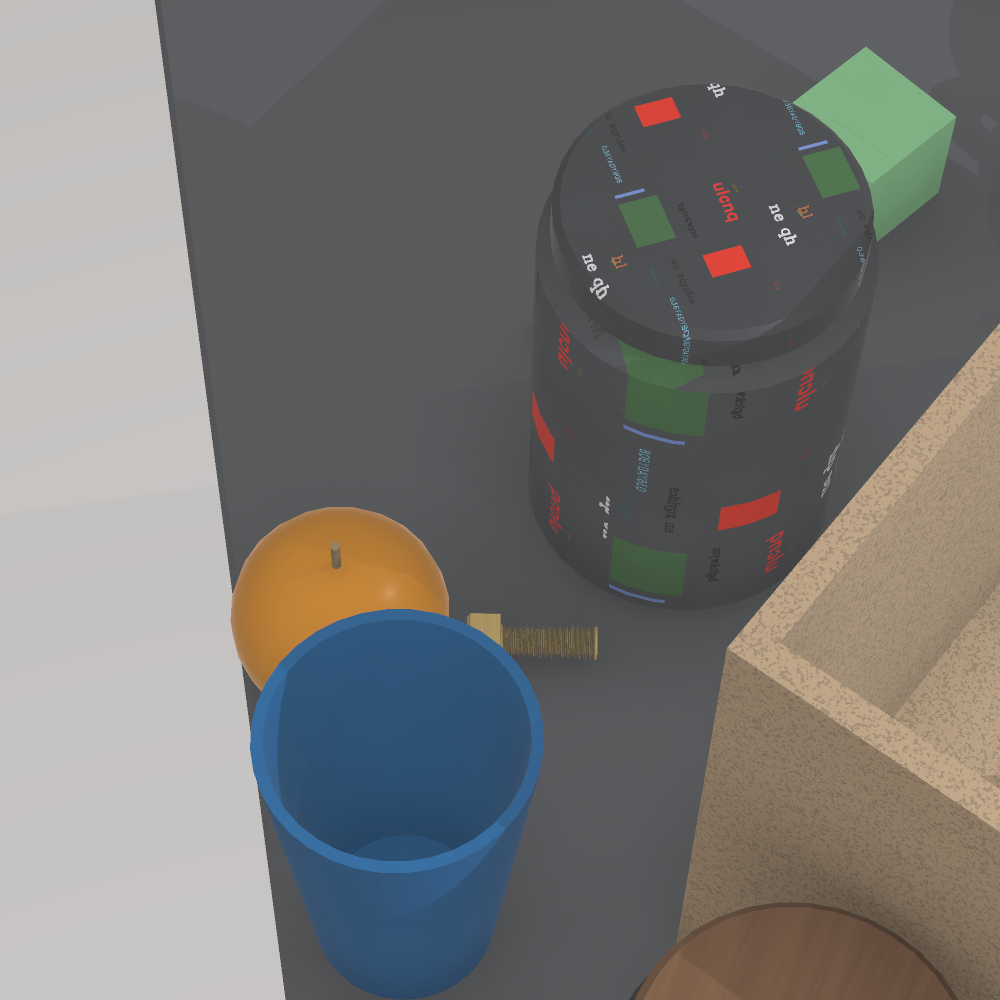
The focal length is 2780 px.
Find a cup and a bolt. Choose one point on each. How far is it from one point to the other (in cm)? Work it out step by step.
Cup: at (399, 784), depth ≈ 74.2 cm
Bolt: at (536, 638), depth ≈ 78.8 cm
Gap in the image plane ≈ 5.2 cm
Depth gap = 78.8 - 74.2 = 4.6 cm
Distance = √(gap in the image plane² + depth gap²) = √(5.2² + 4.6²) = 6.9 cm
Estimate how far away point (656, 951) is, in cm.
75.1
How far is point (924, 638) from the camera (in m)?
0.755
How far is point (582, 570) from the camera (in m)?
0.800
